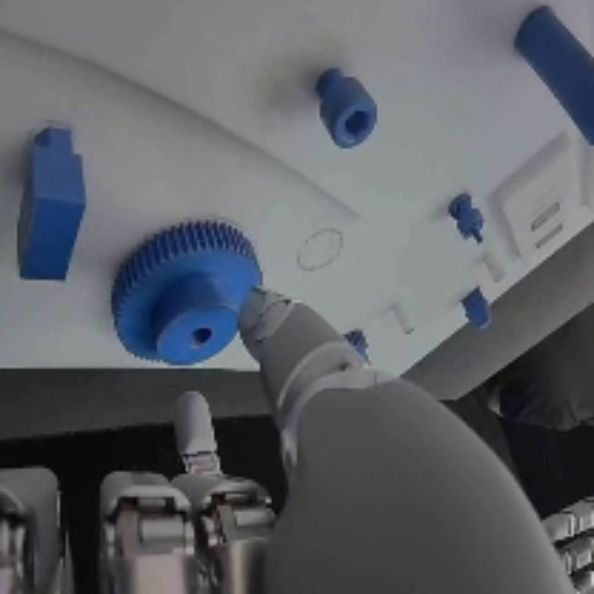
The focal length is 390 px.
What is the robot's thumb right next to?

The robot's thumb is right next to the big blue gear.

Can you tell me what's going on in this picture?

A grey robotic hand reaches toward a pale surface with several blue parts on it, including a toothed gear.

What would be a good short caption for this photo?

Robot hand among blue parts

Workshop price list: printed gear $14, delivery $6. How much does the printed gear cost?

$14

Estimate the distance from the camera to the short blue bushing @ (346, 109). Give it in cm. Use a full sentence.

Judging by eye, the short blue bushing @ (346, 109) is 9 centimetres from the camera.

